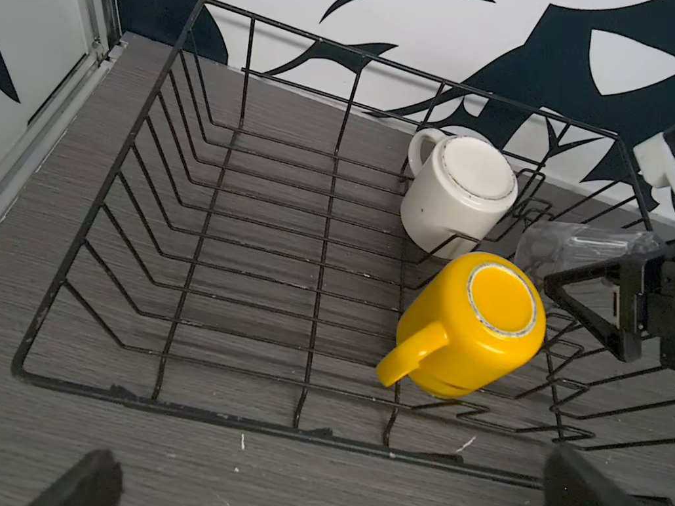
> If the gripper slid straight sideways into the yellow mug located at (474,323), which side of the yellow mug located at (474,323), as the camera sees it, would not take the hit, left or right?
Right.
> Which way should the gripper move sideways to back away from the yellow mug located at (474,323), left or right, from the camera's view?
Left.
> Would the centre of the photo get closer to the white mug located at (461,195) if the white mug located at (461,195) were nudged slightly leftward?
Yes.
